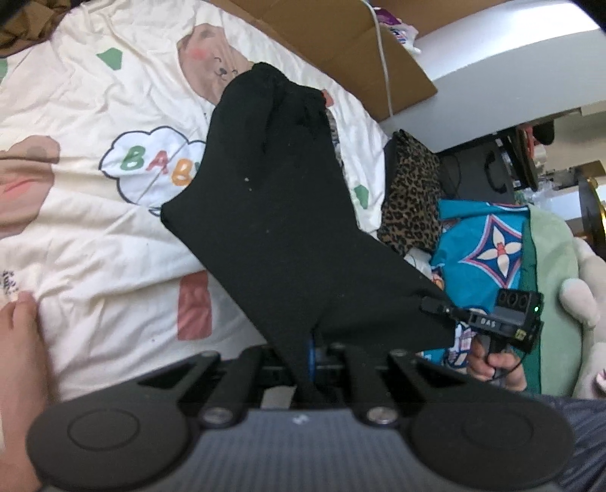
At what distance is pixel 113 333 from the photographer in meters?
0.240

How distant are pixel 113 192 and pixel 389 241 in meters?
0.525

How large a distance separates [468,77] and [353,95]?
1.084 ft

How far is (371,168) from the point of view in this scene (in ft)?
2.039

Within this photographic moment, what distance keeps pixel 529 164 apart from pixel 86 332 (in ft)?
4.701

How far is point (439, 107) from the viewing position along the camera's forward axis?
0.623 metres

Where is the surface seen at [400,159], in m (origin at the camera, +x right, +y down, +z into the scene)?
(0.242, -0.264, 0.619)

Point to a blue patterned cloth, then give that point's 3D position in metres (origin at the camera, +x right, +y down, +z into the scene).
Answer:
(488,249), at (0.534, -0.047, 0.666)

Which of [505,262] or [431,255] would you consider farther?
[431,255]

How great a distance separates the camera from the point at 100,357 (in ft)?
0.737

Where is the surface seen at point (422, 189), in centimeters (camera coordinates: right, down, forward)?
(30.6, -19.5, 64.0)

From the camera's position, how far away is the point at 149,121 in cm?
29.6

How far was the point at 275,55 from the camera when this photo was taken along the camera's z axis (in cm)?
47.8

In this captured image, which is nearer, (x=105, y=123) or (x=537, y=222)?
(x=105, y=123)

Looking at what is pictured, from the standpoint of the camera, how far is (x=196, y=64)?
0.349 metres

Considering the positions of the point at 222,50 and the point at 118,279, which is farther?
the point at 222,50

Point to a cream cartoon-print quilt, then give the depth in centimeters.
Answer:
(94, 125), 24.6 centimeters

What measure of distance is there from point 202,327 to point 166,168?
209mm

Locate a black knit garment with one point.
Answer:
(273, 211)

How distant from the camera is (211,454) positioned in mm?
45
